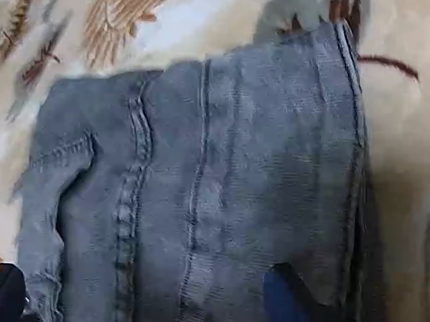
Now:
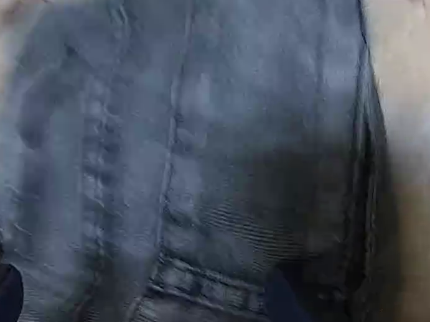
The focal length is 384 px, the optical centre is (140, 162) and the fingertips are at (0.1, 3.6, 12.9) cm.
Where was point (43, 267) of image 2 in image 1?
out of view
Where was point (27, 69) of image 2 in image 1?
[49, 136]
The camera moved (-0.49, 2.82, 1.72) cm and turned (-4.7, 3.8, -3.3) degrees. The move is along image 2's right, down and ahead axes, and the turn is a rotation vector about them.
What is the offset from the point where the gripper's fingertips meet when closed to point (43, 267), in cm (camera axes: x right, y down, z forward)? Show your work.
In image 1: out of view, so can't triangulate
Depth by eye ≈ 16.1 cm
Right of the camera ≈ -4.2 cm
Down from the camera ≈ 4.6 cm
From the fingertips = (right, down, depth) − fingertips = (-4.2, 4.6, 16.1) − (0.1, 3.6, 12.9) = (-4.3, 1.0, 3.2) cm
Would the fingertips close on that exact spot? no
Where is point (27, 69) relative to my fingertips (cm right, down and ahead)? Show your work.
In image 1: (49, 136)
Lens distortion: too large to triangulate
Depth by eye ≈ 22.1 cm
Right of the camera ≈ -6.9 cm
Down from the camera ≈ -5.6 cm
From the fingertips = (right, down, depth) − fingertips = (-6.9, -5.6, 22.1) − (0.1, 3.6, 12.9) = (-7.0, -9.2, 9.2) cm
Would the fingertips close on that exact spot? no
